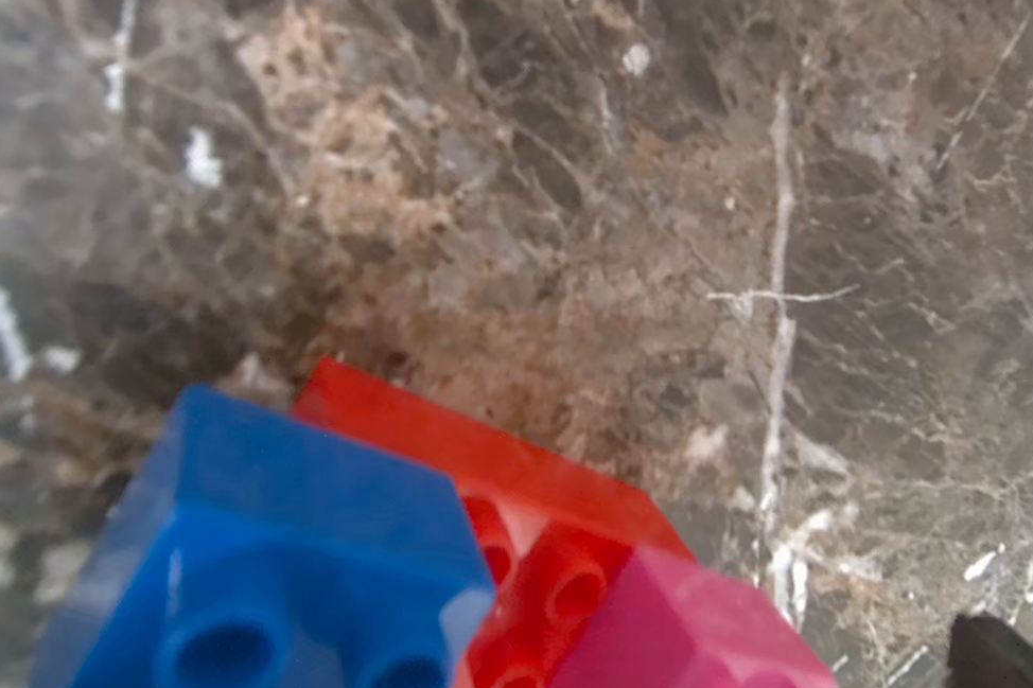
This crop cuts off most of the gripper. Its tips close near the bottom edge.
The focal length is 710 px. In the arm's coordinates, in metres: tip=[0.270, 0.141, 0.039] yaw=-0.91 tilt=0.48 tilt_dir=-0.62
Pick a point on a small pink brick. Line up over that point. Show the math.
Small pink brick: at (682, 657)
Spot straight below the gripper: (609, 663)
Offset right in the image ≈ 0.006 m
Offset up in the image ≈ 0.004 m
Image right, in the arm's axes = (cos(yaw), sin(yaw)) = (cos(-0.91), sin(-0.91)) = (0.614, -0.790)
Image up, in the arm's axes = (-sin(yaw), cos(yaw)) = (0.790, 0.614)
Move = offset right * image right + offset up * image up = 0.006 * (0.614, -0.790) + 0.004 * (0.790, 0.614) = (0.007, -0.002) m
Target = tip + move = (0.270, 0.141) + (0.007, -0.002) = (0.277, 0.139) m
Length of the move = sqrt(0.007^2 + (-0.002)^2) = 0.007 m
Lined up before moving (within 0.02 m)? 0.007 < 0.02, so yes
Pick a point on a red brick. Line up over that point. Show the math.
Red brick: at (474, 460)
Spot straight below the gripper: (609, 663)
Offset right in the image ≈ -0.013 m
Offset up in the image ≈ 0.024 m
Image right, in the arm's axes = (cos(yaw), sin(yaw)) = (cos(-0.91), sin(-0.91)) = (0.614, -0.790)
Image up, in the arm's axes = (-sin(yaw), cos(yaw)) = (0.790, 0.614)
Move = offset right * image right + offset up * image up = -0.013 * (0.614, -0.790) + 0.024 * (0.790, 0.614) = (0.011, 0.025) m
Target = tip + move = (0.270, 0.141) + (0.011, 0.025) = (0.281, 0.166) m
Length of the move = sqrt(0.011^2 + 0.025^2) = 0.027 m
Lined up before moving (within 0.02 m)? 0.027 >= 0.02, so no
